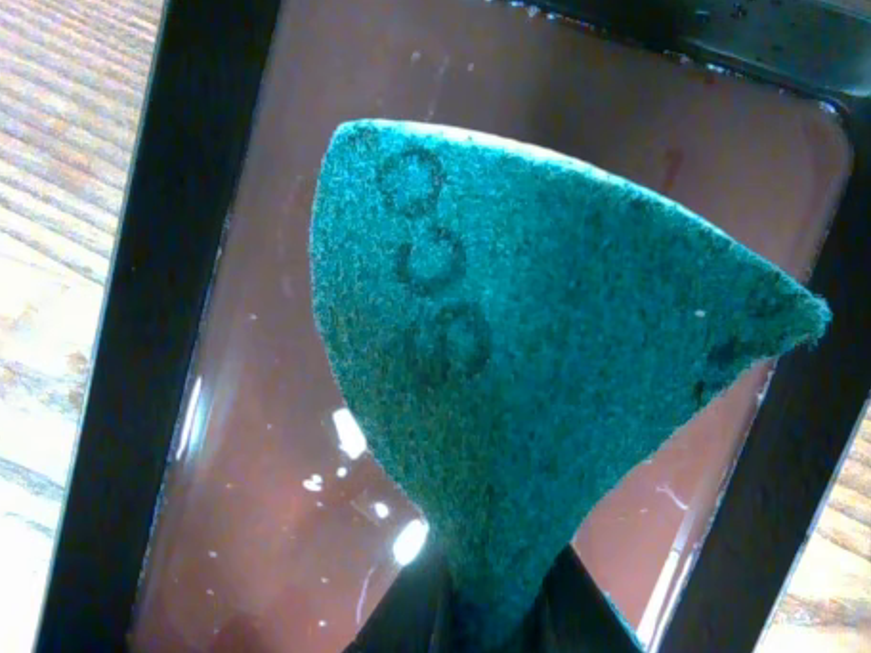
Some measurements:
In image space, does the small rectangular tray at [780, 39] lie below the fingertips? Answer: No.
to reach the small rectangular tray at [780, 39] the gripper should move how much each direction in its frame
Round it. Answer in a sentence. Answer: In the end effector's own frame, reaching the small rectangular tray takes a move of 0.07 meters to the right, 0.07 meters up and 0.10 meters forward.
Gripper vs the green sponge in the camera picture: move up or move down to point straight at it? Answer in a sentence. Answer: In the camera picture, the jaws need to travel toward the green sponge by going up.
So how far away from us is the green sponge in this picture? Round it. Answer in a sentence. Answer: From the viewpoint of this photo, the green sponge is 0.07 meters away.
